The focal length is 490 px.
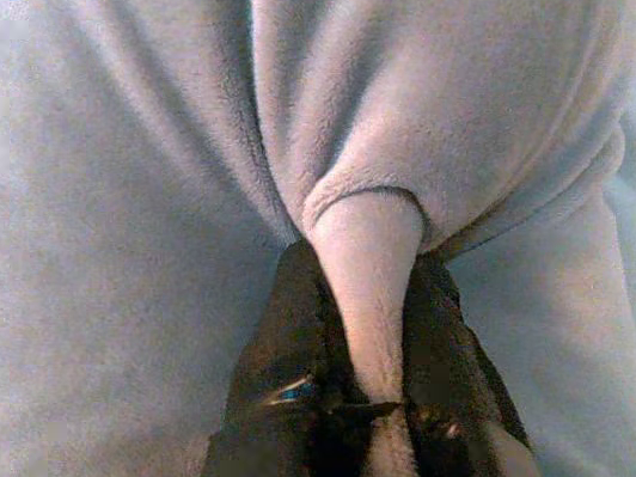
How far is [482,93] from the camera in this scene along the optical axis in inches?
2.71

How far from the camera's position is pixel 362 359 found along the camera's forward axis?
0.210 feet

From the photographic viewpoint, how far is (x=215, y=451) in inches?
2.31

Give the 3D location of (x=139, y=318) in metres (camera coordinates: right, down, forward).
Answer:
(-0.031, 0.014, 0.084)

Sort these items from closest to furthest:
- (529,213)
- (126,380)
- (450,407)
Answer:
1. (450,407)
2. (126,380)
3. (529,213)

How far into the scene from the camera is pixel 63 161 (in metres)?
0.086

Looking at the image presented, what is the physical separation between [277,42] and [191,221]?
1.44 inches

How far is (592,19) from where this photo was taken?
0.071 meters

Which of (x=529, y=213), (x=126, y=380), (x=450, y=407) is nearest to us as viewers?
(x=450, y=407)

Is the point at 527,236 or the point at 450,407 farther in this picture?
the point at 527,236

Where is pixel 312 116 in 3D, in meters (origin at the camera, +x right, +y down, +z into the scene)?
(-0.001, -0.019, 0.074)

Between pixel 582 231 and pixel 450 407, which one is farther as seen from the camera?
pixel 582 231

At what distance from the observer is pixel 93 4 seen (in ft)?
0.264

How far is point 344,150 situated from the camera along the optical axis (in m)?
0.073

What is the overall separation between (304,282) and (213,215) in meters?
0.030

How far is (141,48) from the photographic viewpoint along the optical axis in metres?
0.081

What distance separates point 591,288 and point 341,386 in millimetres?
78

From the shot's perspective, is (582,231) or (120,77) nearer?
(120,77)

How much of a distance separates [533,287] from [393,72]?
6.6cm

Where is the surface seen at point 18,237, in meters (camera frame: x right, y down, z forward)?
(-0.052, 0.000, 0.084)

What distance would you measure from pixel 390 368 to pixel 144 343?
0.044 metres

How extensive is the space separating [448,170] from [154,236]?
0.053 m

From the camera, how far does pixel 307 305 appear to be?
67mm
